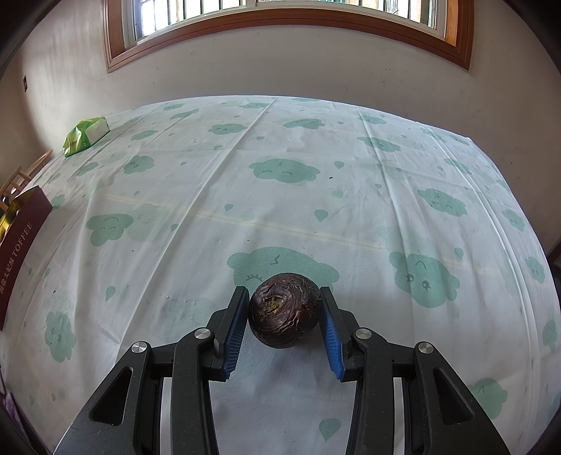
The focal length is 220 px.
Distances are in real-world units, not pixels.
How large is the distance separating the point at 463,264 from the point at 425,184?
0.116 metres

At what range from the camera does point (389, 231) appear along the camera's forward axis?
0.541ft

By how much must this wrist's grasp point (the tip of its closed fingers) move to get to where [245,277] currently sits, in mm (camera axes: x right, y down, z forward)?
(-25, -10, 9)

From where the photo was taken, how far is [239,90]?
0.641 meters

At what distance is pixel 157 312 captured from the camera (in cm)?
11.9

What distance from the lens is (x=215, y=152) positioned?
9.79 inches

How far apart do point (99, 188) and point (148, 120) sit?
11.00 inches

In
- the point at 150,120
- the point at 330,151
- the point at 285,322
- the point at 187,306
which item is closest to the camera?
the point at 285,322

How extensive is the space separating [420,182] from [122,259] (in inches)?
12.61

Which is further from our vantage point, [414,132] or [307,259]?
[414,132]

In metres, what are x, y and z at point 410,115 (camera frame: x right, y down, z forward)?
(0.439, -0.416, 0.552)

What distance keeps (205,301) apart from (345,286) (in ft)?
0.297

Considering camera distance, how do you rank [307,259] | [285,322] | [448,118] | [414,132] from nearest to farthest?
[285,322]
[307,259]
[414,132]
[448,118]

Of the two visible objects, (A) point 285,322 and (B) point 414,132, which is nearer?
(A) point 285,322

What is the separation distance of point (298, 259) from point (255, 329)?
6.2cm

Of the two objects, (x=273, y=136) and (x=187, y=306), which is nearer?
(x=187, y=306)

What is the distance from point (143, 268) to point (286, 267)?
0.110 m

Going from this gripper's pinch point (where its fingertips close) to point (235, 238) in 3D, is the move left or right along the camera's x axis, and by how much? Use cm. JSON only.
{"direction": "left", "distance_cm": 3.5}

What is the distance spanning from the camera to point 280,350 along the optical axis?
4.25 inches

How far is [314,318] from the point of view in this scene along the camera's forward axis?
0.326 ft

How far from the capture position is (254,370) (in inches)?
3.95

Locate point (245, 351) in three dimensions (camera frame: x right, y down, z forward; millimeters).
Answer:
(-20, 64, 107)

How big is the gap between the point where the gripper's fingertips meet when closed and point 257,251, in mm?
39

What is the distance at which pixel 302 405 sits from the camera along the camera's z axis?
0.087m

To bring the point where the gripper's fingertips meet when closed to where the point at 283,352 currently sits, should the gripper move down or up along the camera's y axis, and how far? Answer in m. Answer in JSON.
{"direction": "down", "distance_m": 0.028}

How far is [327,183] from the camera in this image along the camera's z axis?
0.668 feet

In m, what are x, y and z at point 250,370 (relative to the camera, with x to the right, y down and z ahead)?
(-0.017, 0.072, 0.100)
